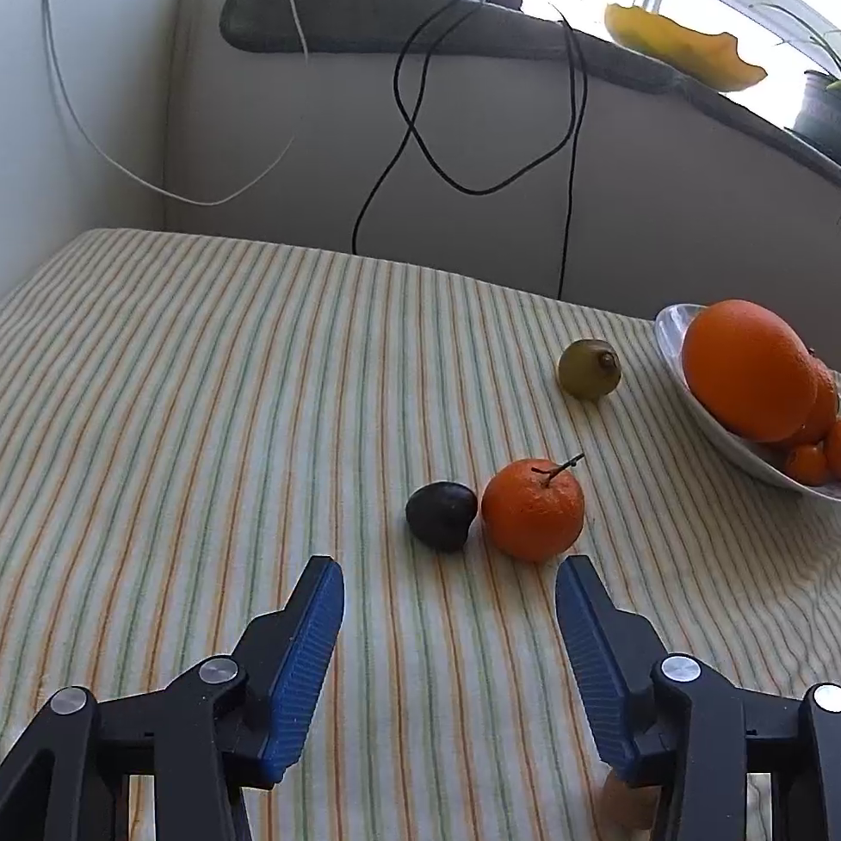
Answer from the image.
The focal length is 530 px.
Out of the dark plum at pixel [441, 516] and the green fruit at pixel [589, 370], which is larger in reality?
[A] the dark plum [B] the green fruit
B
camera frame: the location of the tangerine at pixel [533, 510] relative to the dark plum at pixel [441, 516], as left/right, up/down, forward/back distances?
[A] 31 mm left, 3 mm up, 4 mm back [B] 31 mm right, 3 mm up, 4 mm back
B
In the picture, is the cloth at pixel [118, 420] further left or further right than the tangerine at pixel [533, 510]?
[A] right [B] left
B
Someone wants to drag the green fruit at pixel [589, 370] to the dark plum at pixel [441, 516]. Do they drag it right or left in the picture?
[A] left [B] right
A
To get to the green fruit at pixel [589, 370], does the dark plum at pixel [441, 516] need to travel up or down in the frame?
[A] up [B] down
A
When the tangerine at pixel [533, 510] is moved over to the green fruit at pixel [589, 370], does it end up farther from the camera or closer to it?
[A] closer [B] farther
B
